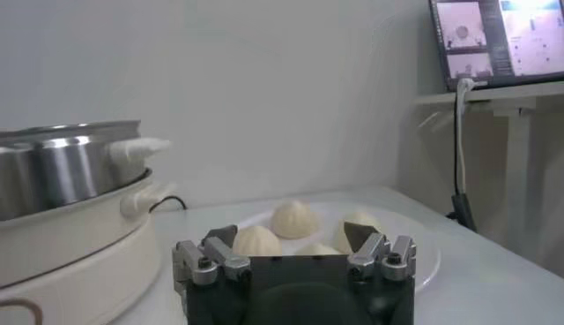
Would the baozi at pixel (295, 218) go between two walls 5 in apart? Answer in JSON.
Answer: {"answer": true}
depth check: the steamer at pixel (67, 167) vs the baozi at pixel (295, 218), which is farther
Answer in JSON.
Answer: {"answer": "baozi"}
